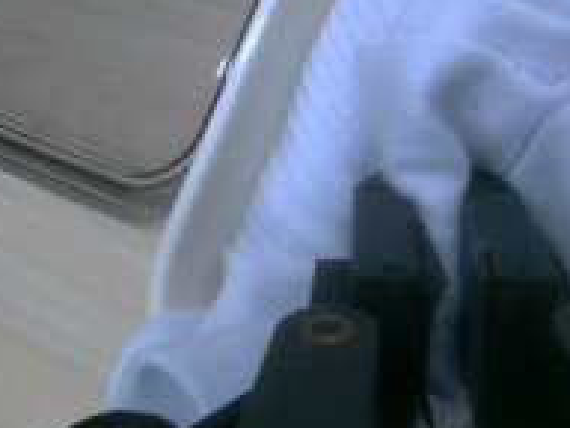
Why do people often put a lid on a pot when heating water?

A lid traps heat and steam, so the water boils sooner.

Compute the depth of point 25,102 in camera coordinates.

21.4 cm

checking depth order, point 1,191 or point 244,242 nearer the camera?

point 244,242

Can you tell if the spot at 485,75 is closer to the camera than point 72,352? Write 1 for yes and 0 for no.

1

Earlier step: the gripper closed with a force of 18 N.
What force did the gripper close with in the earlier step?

18 N

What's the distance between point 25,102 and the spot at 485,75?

16.7 cm

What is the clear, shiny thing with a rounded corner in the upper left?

It looks like a see-through container or lid with a rounded corner, resting on the wooden surface.

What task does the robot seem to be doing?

Gripping a piece of white fabric

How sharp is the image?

Soft and slightly blurry

